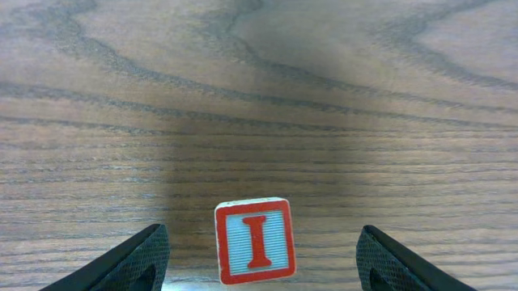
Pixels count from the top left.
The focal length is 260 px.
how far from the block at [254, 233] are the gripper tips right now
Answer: The block at [254, 233] is 5 mm away.
